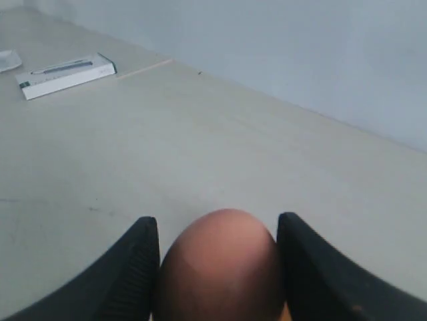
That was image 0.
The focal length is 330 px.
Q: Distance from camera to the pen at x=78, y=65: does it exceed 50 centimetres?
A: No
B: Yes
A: B
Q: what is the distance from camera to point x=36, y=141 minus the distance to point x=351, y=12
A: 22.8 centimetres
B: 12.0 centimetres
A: B
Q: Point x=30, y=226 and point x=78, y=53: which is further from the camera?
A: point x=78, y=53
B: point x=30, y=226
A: A
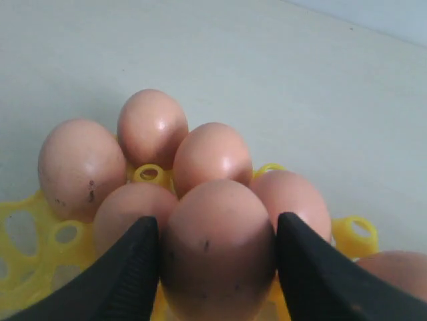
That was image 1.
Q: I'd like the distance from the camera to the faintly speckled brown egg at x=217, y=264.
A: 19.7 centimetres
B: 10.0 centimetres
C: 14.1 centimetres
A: B
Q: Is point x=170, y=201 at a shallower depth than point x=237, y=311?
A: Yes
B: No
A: B
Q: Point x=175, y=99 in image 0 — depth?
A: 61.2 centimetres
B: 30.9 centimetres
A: A
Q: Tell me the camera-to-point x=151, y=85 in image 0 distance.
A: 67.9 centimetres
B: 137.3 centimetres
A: A
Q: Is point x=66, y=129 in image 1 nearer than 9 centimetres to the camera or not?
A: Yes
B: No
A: B
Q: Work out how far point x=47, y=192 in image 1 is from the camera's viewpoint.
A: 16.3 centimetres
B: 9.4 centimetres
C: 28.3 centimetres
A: A
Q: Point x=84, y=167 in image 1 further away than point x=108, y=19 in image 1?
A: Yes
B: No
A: B
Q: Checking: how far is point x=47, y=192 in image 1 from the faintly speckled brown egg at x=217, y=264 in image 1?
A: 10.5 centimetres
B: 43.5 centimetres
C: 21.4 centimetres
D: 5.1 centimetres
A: A
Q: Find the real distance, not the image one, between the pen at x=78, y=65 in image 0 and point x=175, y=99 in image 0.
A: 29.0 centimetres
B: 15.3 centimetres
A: A
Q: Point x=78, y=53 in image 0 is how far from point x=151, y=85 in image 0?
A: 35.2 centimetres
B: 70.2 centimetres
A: A
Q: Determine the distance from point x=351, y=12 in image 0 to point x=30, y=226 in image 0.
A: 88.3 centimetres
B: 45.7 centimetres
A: B
